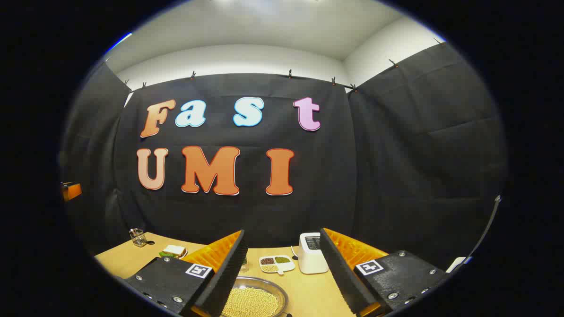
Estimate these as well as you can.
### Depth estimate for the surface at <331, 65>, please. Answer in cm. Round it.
198 centimeters.

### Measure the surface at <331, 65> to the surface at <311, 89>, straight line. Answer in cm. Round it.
157 centimeters.

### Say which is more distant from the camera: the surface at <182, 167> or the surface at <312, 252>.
The surface at <182, 167>.

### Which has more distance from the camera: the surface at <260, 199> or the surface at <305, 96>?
The surface at <305, 96>.

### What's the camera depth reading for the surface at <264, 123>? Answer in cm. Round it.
94 centimeters.

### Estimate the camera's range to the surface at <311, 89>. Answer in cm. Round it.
108 centimeters.

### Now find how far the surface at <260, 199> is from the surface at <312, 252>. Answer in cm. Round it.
50 centimeters.

